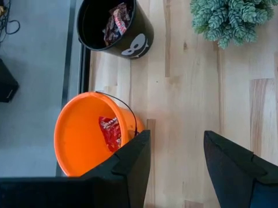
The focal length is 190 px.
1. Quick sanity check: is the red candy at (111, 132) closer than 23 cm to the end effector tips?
No.
